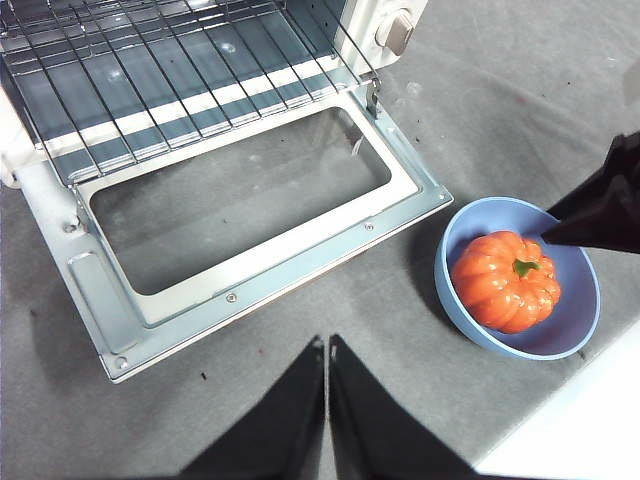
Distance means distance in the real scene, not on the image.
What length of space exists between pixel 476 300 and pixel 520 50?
0.384 metres

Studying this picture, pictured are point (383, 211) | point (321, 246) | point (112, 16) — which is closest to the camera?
point (321, 246)

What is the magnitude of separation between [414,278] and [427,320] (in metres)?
0.038

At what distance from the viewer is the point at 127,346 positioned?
0.278 meters

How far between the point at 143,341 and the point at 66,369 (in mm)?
67

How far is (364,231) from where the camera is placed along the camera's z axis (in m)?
0.355

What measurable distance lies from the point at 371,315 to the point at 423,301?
51 mm

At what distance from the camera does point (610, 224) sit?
0.327 m

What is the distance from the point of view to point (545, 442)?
36.4cm

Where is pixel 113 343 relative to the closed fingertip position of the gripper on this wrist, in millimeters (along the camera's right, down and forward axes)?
(-131, 33, 154)

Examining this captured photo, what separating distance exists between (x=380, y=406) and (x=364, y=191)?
1.160ft

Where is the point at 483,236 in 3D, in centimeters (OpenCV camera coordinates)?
(12.9, -0.3, 37.5)

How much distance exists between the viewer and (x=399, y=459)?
0.221 feet

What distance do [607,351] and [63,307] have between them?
453 millimetres

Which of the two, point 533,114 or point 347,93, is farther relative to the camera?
point 533,114

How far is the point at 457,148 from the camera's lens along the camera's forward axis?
0.478m

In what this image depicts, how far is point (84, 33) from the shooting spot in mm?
374

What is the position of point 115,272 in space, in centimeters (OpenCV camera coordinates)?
(-13.9, 2.1, 30.0)

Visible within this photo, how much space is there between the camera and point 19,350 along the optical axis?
30.1 centimetres

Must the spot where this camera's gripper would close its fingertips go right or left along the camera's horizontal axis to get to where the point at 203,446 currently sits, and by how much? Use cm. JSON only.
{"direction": "left", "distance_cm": 8.4}

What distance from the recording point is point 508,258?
0.356 m

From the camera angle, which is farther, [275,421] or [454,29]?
[454,29]

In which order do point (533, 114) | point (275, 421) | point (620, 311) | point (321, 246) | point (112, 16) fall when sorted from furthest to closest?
point (533, 114), point (620, 311), point (112, 16), point (321, 246), point (275, 421)

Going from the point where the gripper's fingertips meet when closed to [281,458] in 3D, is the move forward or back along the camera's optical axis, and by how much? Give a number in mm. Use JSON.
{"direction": "back", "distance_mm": 51}

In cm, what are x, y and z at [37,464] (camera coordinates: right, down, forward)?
(-17.8, 13.7, 27.7)

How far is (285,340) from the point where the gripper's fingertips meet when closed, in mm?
232

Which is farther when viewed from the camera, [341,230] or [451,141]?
[451,141]
